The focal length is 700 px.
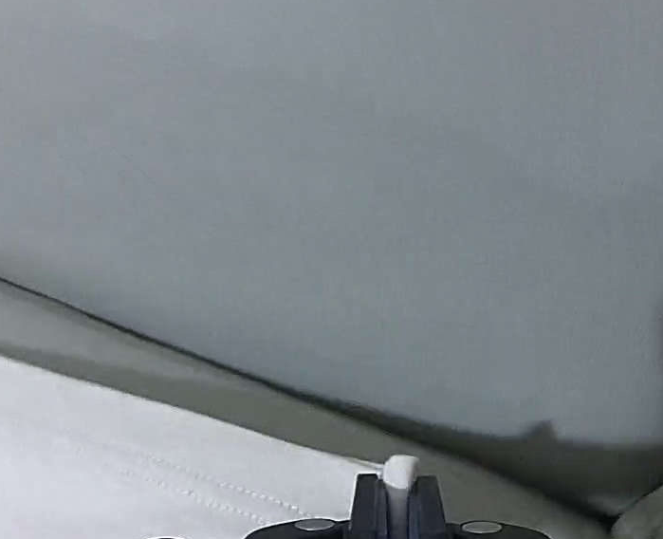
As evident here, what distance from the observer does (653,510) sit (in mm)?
211

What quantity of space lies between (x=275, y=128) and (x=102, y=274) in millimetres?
96

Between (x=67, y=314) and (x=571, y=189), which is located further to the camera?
(x=67, y=314)

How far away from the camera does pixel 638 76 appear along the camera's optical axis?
0.176m

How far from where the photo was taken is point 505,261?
21.3 centimetres

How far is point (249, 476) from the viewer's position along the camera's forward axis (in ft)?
0.714

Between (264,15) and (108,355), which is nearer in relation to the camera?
(264,15)

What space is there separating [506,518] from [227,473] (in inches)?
3.57

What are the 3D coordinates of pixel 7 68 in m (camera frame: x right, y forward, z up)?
(-0.119, 0.235, 0.075)

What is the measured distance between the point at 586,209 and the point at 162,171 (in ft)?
0.447

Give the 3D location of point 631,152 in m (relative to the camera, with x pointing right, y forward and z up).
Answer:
(0.083, 0.186, 0.034)

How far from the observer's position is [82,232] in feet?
0.849

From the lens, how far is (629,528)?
213 millimetres

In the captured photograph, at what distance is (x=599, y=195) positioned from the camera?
0.637ft

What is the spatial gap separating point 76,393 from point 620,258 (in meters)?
0.182

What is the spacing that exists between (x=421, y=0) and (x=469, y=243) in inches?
2.92

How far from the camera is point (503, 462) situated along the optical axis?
239 millimetres

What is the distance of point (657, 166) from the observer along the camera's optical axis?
0.607 feet

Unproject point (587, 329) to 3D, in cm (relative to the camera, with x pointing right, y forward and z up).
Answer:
(8.0, 21.4, -1.8)

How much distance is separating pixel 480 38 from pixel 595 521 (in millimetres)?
162
